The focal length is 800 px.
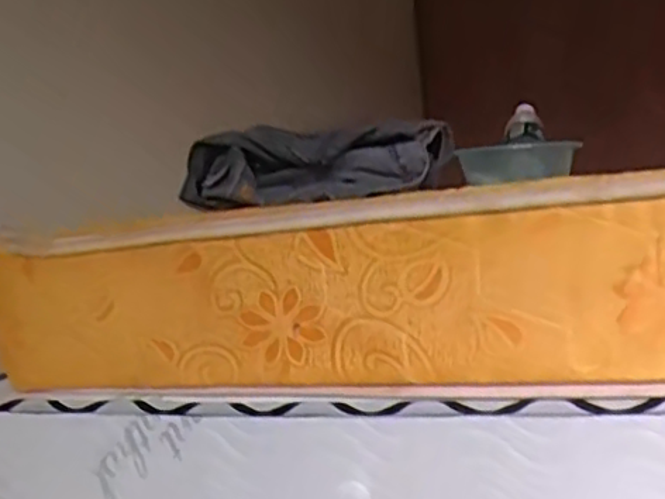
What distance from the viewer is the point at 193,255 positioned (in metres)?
0.84

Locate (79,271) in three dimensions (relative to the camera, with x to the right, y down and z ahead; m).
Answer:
(-0.280, 0.024, 0.904)

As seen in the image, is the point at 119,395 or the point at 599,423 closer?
the point at 599,423

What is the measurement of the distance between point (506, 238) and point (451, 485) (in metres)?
0.25

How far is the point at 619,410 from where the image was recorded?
27.37 inches

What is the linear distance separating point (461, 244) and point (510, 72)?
1.88 m

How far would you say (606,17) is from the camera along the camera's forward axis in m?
2.41

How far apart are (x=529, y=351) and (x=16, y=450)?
0.59m

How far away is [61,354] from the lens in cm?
95.2

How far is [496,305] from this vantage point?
0.72 meters

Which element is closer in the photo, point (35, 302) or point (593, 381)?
point (593, 381)

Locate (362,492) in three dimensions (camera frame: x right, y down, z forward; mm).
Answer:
(31, 246, 811)

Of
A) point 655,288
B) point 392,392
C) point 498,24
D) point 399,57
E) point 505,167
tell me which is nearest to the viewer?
point 655,288

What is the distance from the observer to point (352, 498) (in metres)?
0.81

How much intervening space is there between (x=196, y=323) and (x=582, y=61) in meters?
1.97

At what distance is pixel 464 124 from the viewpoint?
2.57 meters

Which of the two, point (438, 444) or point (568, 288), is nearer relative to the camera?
point (568, 288)

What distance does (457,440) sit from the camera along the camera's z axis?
759 mm

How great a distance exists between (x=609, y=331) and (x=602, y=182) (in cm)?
13.2

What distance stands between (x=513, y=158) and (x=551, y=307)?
0.51 meters

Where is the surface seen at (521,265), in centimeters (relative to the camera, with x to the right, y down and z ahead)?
(16.9, 1.5, 71.2)

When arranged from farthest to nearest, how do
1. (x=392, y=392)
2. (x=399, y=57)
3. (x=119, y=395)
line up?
(x=399, y=57)
(x=119, y=395)
(x=392, y=392)

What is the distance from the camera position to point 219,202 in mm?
972
